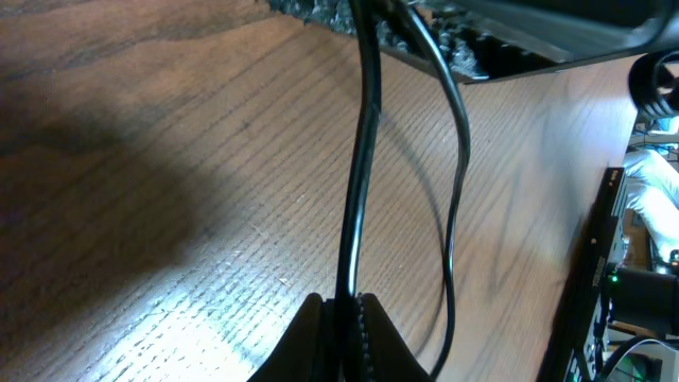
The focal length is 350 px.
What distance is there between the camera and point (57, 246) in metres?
0.088

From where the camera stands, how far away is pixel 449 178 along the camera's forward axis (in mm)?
215

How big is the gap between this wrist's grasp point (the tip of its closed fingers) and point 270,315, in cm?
4.7

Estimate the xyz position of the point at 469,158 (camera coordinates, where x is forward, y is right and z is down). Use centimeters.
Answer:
(21.9, 8.1, -2.1)

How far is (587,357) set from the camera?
0.361 m

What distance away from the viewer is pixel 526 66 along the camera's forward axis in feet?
0.286

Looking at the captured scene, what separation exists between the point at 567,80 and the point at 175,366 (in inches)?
17.03

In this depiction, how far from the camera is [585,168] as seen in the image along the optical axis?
1.414ft

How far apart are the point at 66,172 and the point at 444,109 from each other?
0.185 m

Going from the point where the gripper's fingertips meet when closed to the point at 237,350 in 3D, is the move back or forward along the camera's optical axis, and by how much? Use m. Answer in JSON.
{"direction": "forward", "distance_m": 0.028}

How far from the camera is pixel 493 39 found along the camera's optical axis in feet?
0.267

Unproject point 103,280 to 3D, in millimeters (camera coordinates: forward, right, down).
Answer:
(95, -67, 25)

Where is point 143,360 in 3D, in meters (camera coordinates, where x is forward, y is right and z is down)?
(0.103, -0.060, 0.051)

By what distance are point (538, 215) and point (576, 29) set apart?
30.1 cm

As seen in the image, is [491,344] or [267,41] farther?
[491,344]

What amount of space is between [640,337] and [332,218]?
40.6 centimetres

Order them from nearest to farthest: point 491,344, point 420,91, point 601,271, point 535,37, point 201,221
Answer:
point 535,37, point 201,221, point 420,91, point 491,344, point 601,271

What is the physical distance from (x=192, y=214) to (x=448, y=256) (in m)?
0.159

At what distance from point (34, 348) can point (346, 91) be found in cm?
13.4

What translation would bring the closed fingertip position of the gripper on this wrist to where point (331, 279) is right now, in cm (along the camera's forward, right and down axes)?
(5.7, -0.4, 0.5)

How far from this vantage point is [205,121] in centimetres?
11.3

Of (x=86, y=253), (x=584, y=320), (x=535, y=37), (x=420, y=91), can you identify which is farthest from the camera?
(x=584, y=320)

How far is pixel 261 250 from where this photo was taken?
0.128m

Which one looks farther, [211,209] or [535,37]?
[211,209]

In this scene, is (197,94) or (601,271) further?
(601,271)

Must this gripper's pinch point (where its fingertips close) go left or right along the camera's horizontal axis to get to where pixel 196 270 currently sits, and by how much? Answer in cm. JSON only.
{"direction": "left", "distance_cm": 4.7}

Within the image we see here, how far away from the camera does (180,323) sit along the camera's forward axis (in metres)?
0.110
